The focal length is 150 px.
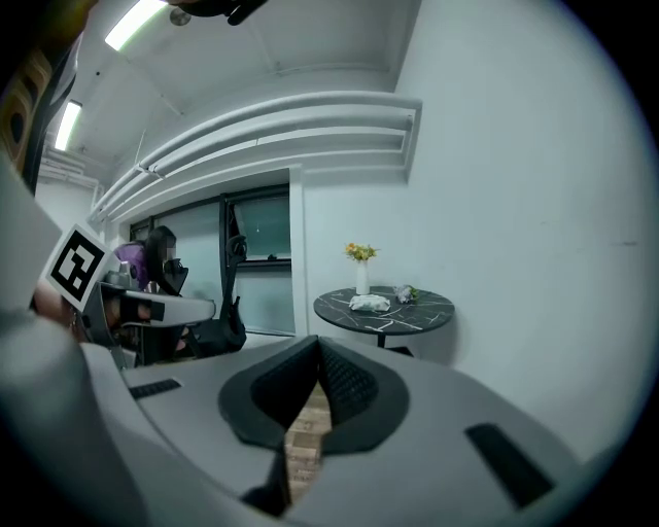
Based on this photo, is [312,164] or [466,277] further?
[312,164]

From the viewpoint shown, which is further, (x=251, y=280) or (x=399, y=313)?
(x=251, y=280)

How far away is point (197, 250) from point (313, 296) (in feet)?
5.679

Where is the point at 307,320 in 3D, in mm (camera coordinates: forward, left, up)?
(1333, 140, -508)

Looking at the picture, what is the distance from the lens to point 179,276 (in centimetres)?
139.1

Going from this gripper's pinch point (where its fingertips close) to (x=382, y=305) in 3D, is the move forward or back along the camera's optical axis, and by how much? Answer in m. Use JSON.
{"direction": "forward", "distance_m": 0.610}

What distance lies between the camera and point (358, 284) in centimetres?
105.6

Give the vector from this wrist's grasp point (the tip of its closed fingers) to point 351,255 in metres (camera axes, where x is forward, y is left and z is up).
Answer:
(0.944, -0.202, 0.107)

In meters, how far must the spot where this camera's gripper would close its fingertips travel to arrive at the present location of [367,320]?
0.590

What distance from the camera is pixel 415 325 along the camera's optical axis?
531 mm

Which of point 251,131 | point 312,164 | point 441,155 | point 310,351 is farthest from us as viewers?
point 312,164

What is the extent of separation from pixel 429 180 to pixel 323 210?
858mm

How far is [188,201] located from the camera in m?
1.618

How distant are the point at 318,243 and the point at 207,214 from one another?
1.603 m

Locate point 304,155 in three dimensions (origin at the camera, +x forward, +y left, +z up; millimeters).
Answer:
(1297, 178, 1023)

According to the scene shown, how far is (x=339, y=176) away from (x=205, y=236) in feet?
5.884

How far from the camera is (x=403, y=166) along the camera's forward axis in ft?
4.021

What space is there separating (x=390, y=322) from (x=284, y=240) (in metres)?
1.439

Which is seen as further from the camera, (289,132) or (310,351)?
(289,132)

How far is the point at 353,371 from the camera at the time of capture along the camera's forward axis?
7.1 centimetres

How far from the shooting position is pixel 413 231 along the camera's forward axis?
4.024 ft

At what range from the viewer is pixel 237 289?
1754 mm

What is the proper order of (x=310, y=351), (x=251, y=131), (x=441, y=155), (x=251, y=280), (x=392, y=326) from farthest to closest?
(x=251, y=280) > (x=251, y=131) > (x=441, y=155) > (x=392, y=326) > (x=310, y=351)

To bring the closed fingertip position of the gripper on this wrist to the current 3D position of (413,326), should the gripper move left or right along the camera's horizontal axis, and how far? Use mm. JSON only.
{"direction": "right", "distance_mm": 356}

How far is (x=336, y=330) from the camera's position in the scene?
130.9 centimetres

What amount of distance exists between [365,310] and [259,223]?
1.555 m

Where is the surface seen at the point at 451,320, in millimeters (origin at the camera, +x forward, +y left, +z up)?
(725, -747, -332)
